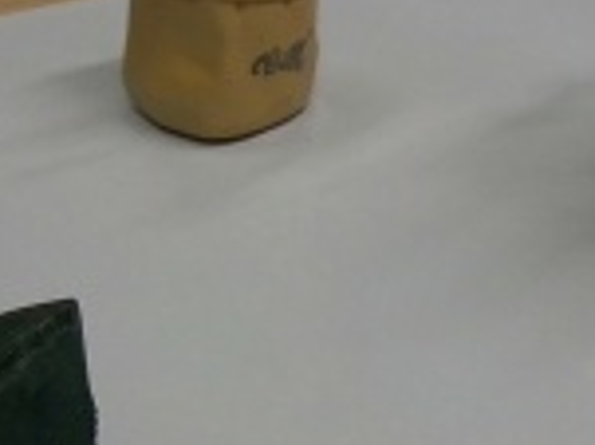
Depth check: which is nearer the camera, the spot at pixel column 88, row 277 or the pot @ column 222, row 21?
I'd say the spot at pixel column 88, row 277.
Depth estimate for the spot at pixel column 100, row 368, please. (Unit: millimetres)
Looks like 253 millimetres.
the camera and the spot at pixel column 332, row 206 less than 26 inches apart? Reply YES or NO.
YES
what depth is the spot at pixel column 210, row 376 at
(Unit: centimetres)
The spot at pixel column 210, row 376 sits about 25.2 centimetres away.
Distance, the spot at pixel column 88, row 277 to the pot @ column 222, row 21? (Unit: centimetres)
They're about 12.0 centimetres apart.
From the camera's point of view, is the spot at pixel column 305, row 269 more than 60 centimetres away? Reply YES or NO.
NO
